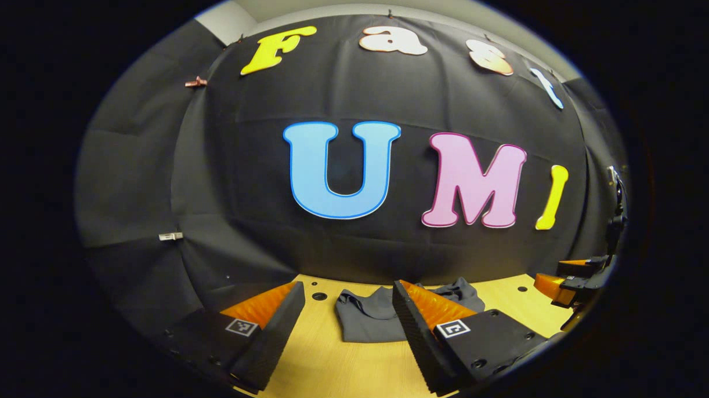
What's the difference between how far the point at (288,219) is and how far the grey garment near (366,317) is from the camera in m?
0.147
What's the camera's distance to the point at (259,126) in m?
0.526
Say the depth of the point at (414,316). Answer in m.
0.086
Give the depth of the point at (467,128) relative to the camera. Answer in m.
0.411
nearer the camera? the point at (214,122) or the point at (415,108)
point at (415,108)
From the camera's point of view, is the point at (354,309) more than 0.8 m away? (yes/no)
no
